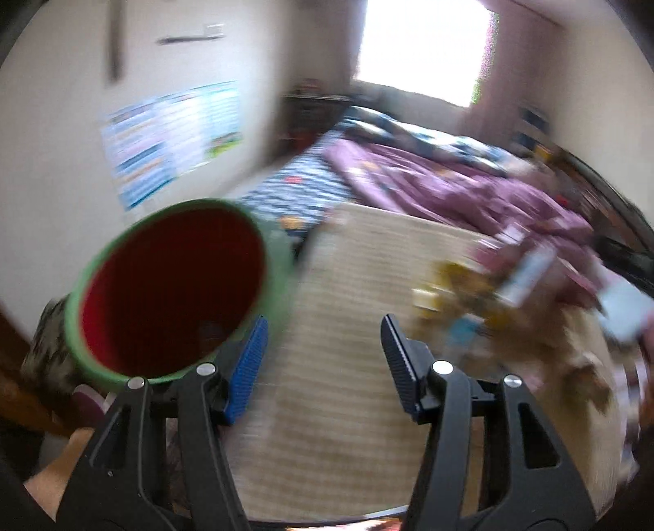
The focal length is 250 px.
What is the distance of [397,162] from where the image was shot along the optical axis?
1.35 metres

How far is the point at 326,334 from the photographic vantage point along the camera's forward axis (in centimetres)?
23.0

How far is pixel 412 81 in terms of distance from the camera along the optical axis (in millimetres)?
2102

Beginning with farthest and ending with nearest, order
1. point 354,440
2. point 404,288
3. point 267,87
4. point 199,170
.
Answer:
1. point 267,87
2. point 199,170
3. point 404,288
4. point 354,440

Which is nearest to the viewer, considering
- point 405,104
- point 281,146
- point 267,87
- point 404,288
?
point 404,288

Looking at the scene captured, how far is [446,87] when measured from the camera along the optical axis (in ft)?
6.62

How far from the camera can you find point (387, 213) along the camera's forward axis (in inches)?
15.62

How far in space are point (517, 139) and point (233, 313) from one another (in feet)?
9.73

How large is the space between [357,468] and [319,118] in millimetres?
2947

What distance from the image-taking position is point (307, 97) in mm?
2319

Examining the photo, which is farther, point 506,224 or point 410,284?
point 506,224

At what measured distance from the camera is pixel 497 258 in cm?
28.5

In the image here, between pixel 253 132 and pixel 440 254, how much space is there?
89.15 inches

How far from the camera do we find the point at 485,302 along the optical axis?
0.21 meters

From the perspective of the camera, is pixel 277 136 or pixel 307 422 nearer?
pixel 307 422

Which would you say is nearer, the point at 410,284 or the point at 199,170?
the point at 410,284

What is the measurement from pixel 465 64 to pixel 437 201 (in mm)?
2169

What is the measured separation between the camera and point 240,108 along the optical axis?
5.841 feet

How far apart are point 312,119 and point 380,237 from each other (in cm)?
268.3

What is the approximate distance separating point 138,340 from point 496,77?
313.3 centimetres

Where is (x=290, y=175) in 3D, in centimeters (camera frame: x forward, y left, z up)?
(121.1, 18.0, 40.6)

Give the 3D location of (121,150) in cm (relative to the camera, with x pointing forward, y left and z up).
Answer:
(92.6, 109.9, 56.9)

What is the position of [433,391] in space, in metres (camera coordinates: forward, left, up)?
(0.066, -0.034, -0.043)
